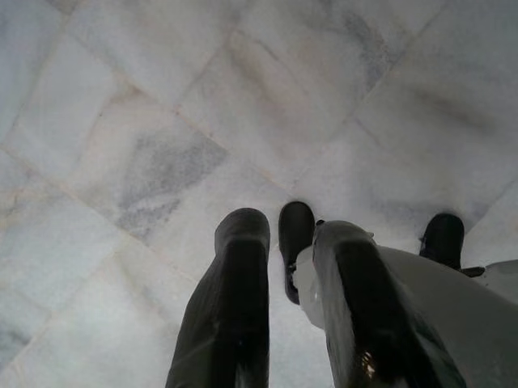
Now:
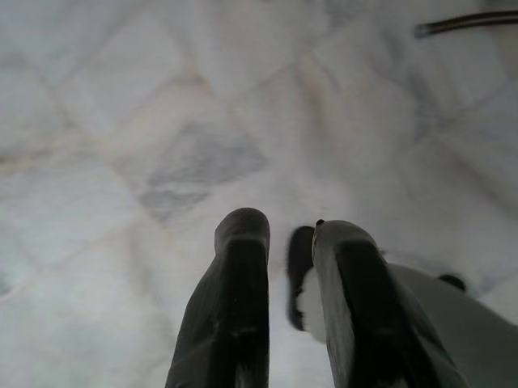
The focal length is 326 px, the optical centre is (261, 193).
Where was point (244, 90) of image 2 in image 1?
[183, 87]
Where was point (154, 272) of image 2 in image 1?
[153, 288]
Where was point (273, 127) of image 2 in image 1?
[222, 116]
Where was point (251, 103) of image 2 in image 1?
[193, 99]
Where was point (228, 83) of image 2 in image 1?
[165, 86]
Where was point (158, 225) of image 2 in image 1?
[142, 244]
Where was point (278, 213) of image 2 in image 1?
[252, 199]
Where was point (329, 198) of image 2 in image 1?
[298, 170]
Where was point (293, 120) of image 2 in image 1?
[239, 103]
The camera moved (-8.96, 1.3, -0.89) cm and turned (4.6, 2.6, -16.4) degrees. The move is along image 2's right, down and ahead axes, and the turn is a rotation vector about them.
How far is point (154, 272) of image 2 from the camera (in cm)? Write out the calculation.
Same point in image 1: (153, 288)
Lens distortion: small
Without the rotation = (153, 288) rotated by (-4.6, -2.6, 16.4) degrees = (106, 280)
Shift in x = 106 − 154 = -48 px
Pixels from centre = 106 − 261 = -155 px
Depth = (focal length × move right − pixels from centre × move ahead) / shift = (326 × (-8.96) − (-155) × (-0.89)) / (-48) = (-2920.96 − 137.95) / (-48) = -3058.91 / (-48) = 63.7 cm
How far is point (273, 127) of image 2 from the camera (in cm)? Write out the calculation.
Same point in image 1: (222, 116)
Lens distortion: small
Without the rotation = (222, 116) rotated by (-4.6, -2.6, 16.4) degrees = (227, 133)
Shift in x = 227 − 273 = -46 px
Pixels from centre = 227 − 261 = -34 px
Depth = (focal length × move right − pixels from centre × move ahead) / shift = (326 × (-8.96) − (-34) × (-0.89)) / (-46) = (-2920.96 − 30.26) / (-46) = -2951.22 / (-46) = 64.2 cm
